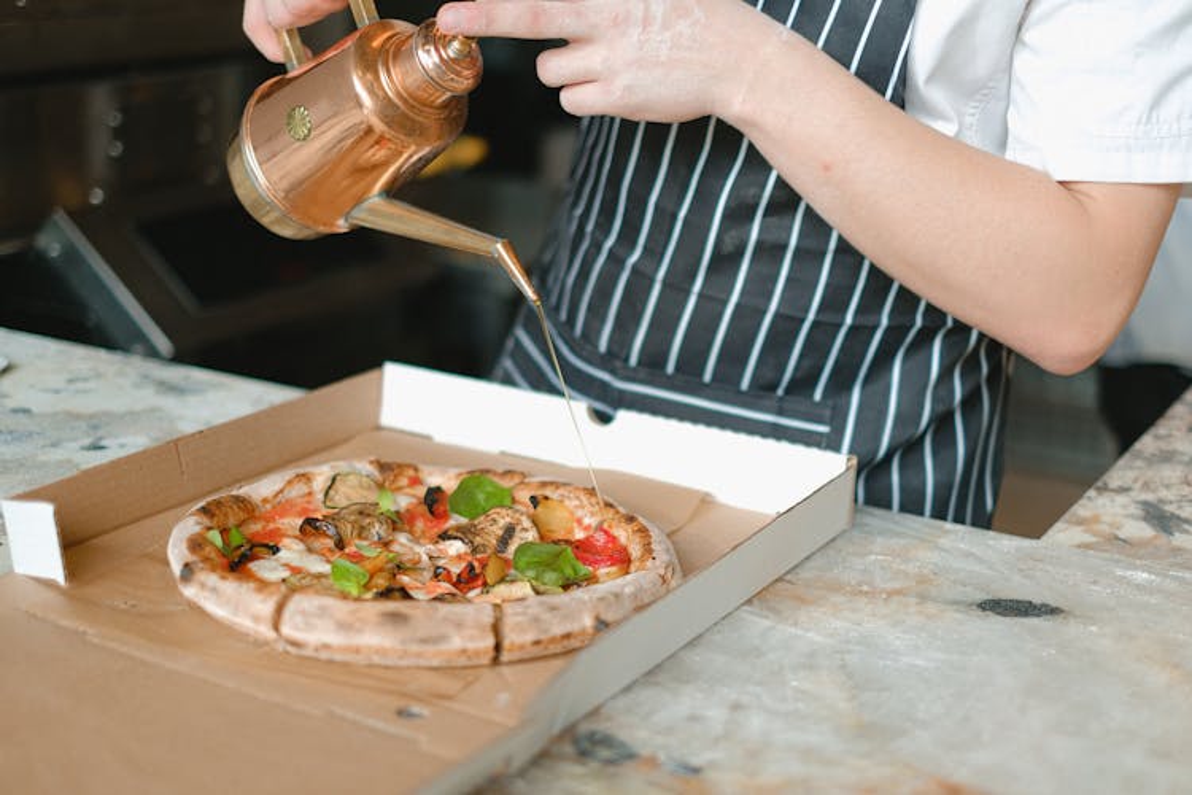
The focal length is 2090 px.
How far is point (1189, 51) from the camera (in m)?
1.208
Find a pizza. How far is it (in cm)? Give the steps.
Position in the image: (417, 565)
Edge pixels: (169, 555), (679, 574)
Size in the image = √((679 − 169)² + (574 − 555)²) = 510 px
True size ≈ 29.0 cm
Depth = focal length × true size / size in the image = 2090 × 29.0 / 510 = 118.8 cm
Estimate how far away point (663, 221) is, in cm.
144.5
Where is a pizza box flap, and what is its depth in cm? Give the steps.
Position in the image: (604, 439)
Edge pixels: (382, 395), (843, 471)
Size in the image = √((843 − 382)² + (471 − 395)²) = 467 px
True size ≈ 30.5 cm
Depth = focal length × true size / size in the image = 2090 × 30.5 / 467 = 136.5 cm
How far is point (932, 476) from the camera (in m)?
1.468
